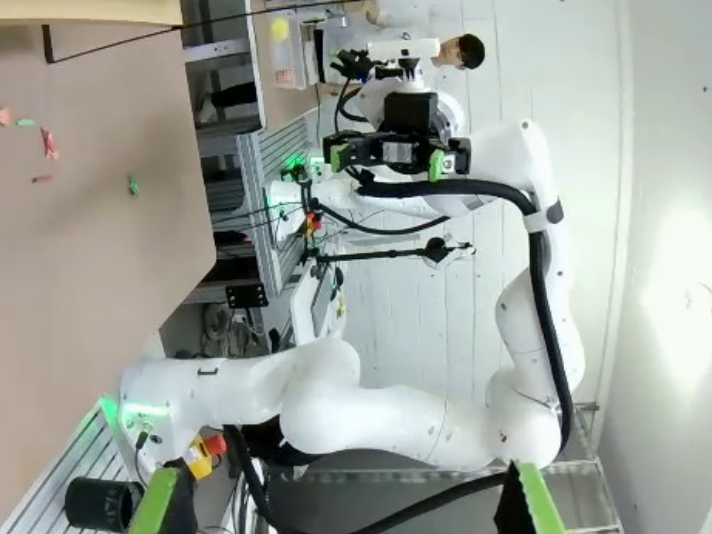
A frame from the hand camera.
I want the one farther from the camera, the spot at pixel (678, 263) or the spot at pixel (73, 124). The spot at pixel (678, 263).
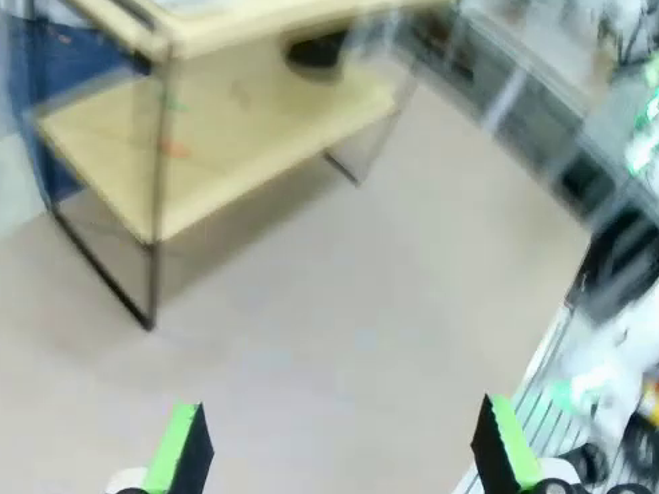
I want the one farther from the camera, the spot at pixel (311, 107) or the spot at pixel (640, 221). The spot at pixel (640, 221).
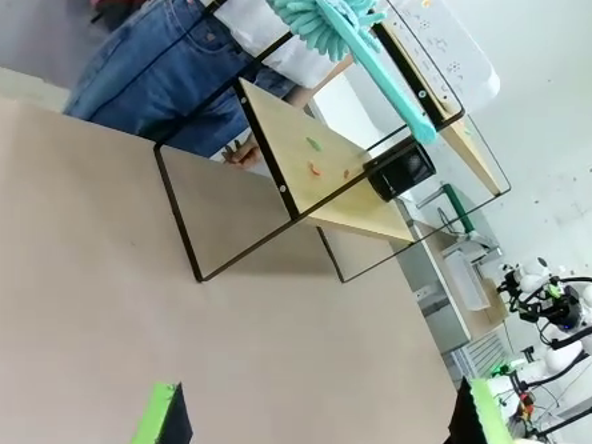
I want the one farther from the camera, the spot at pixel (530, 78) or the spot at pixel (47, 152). The spot at pixel (530, 78).
